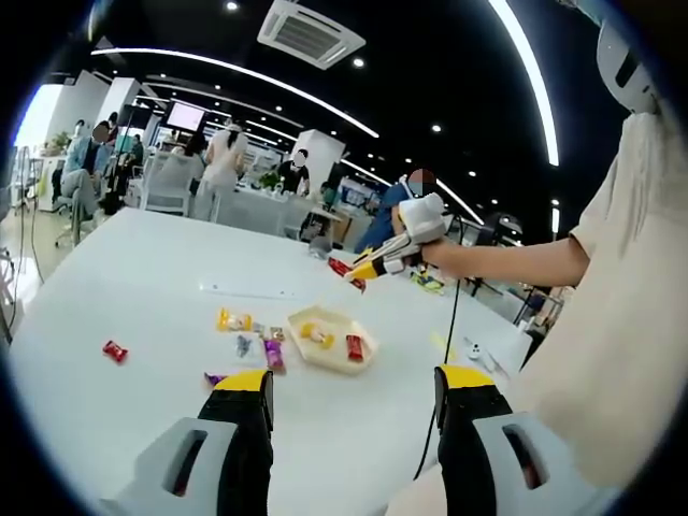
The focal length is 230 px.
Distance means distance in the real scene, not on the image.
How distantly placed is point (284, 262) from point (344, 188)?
16.400 ft

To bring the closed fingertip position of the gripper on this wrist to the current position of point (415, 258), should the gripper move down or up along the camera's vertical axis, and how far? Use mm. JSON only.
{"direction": "up", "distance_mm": 60}

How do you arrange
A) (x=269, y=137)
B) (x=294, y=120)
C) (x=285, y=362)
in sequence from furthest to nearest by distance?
(x=269, y=137) → (x=294, y=120) → (x=285, y=362)

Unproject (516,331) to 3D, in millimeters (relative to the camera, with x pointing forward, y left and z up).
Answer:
(1270, -1200, -485)

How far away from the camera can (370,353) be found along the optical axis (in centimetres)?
49.9

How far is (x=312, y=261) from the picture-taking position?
3.302 feet

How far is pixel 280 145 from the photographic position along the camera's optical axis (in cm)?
530.6

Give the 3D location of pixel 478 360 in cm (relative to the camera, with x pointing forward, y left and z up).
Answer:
(67.0, -46.2, -34.5)

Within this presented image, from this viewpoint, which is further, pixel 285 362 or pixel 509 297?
pixel 509 297

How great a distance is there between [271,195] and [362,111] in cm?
239.9

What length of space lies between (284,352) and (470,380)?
1.288 ft

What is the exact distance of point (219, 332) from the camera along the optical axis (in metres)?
0.376

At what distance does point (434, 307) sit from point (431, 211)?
2.766ft

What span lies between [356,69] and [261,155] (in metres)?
3.765

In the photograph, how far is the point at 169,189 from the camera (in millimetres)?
1459

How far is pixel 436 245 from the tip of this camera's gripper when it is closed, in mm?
294

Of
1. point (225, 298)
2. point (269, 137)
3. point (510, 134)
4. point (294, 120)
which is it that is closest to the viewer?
point (225, 298)

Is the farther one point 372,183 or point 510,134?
point 372,183

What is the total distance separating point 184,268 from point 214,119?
21.479 ft

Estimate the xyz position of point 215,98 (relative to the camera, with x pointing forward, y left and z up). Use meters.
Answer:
(3.833, 3.378, 4.167)

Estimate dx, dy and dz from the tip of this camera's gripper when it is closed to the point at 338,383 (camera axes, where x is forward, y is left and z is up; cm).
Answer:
(26.5, 2.0, -17.4)

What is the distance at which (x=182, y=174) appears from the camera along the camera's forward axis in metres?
1.511

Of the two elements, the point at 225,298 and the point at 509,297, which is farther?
the point at 509,297

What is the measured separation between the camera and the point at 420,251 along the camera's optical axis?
0.372 meters

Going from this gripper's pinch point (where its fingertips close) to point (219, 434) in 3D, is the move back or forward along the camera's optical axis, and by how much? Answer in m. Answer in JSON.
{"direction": "back", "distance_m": 0.078}

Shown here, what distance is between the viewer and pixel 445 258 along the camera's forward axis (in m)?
0.360

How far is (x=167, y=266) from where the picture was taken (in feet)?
1.542
